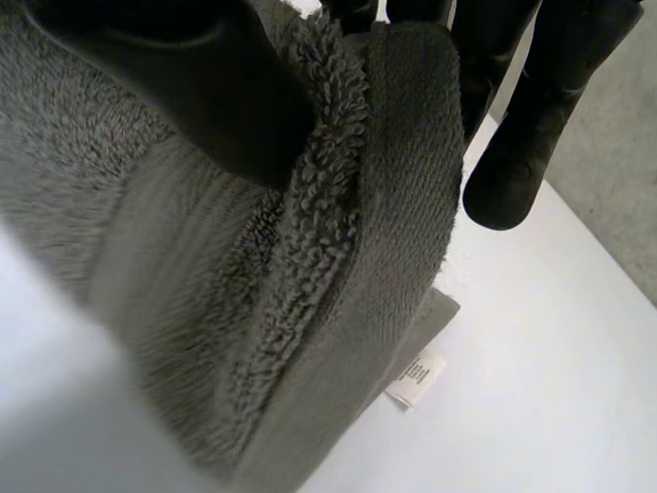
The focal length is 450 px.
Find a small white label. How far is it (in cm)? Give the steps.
Pixel: (418, 381)
Opposite edges: (406, 368), (428, 390)
Apparent size = sqrt((428 - 406)^2 + (390 - 368)^2) = 31 px
Real size ≈ 1.8 cm
Distance from the camera = focal length * real size / apparent size = 450 * 1.8 / 31 = 26.1 cm
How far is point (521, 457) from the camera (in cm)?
28.1
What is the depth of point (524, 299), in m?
0.392
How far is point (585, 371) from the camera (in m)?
0.385
